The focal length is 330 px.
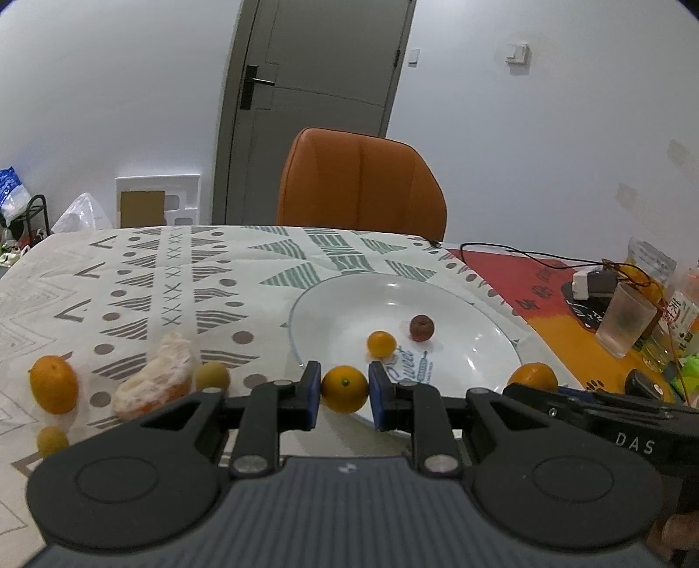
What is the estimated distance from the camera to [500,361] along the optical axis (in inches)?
10.76

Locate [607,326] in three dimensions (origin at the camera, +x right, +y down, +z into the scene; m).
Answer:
(0.424, 0.056, 0.402)

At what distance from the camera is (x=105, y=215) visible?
1.24 m

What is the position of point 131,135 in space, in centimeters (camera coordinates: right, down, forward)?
(-105.0, -76.2, 118.8)

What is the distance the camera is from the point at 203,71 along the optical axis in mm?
1169

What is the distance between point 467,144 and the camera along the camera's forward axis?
3.711 ft

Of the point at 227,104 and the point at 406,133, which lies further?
the point at 406,133

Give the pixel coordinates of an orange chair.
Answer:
(362, 184)

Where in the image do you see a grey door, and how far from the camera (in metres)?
(318,101), 1.447 metres

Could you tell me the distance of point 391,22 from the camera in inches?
51.34

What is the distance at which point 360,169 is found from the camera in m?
0.80

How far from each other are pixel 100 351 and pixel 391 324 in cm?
27.5

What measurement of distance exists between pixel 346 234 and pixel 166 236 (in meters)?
0.28

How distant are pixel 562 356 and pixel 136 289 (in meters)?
0.52

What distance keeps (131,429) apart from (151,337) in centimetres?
20.7

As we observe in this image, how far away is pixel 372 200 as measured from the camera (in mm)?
829

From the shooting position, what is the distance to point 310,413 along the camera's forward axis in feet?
0.32

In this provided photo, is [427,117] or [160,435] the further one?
[427,117]

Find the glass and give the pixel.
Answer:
(624,321)

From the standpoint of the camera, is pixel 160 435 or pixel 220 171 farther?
pixel 220 171

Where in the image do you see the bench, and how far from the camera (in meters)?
[144, 279], 0.313 meters
